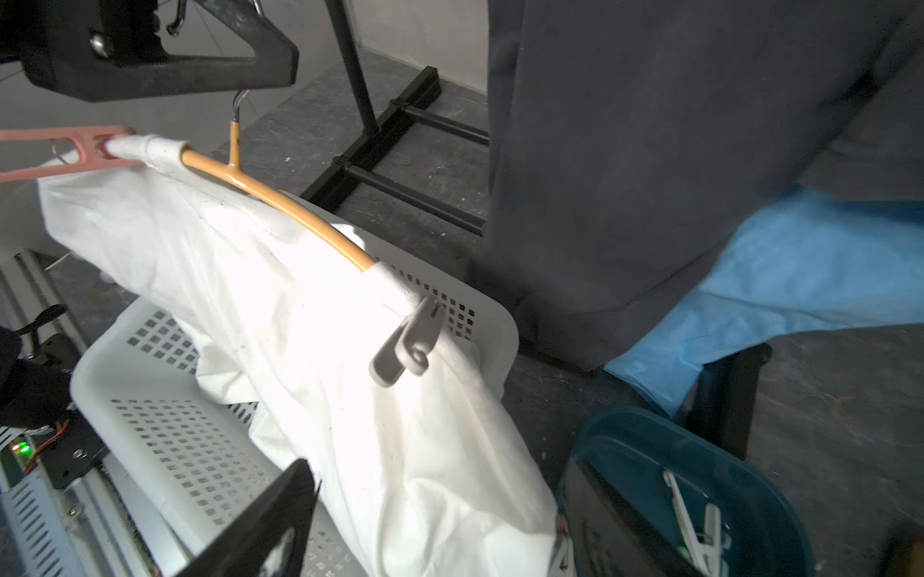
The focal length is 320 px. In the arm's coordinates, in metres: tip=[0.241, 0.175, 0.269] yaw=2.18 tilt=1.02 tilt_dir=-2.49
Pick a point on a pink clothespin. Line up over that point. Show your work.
Pink clothespin: at (88, 139)
Where the gripper would land: (463, 495)
Gap right in the picture ≈ -0.220 m
Gap up in the picture ≈ 0.167 m
Picture right, in the arm's axes = (cos(yaw), sin(yaw)) = (cos(2.18), sin(2.18)) = (-0.572, 0.820)
Picture up, in the arm's axes = (-sin(yaw), cos(yaw)) = (-0.820, -0.572)
Move = gap right × picture right + gap up × picture up = -0.220 × (-0.572, 0.820) + 0.167 × (-0.820, -0.572) = (-0.011, -0.276) m
Target = tip + move = (0.241, 0.175) + (-0.011, -0.276) = (0.230, -0.101) m
Length of the move = √((-0.011)² + (-0.276)²) = 0.276 m
Lined up already (within 0.02 m)? 0.276 ≥ 0.02, so no
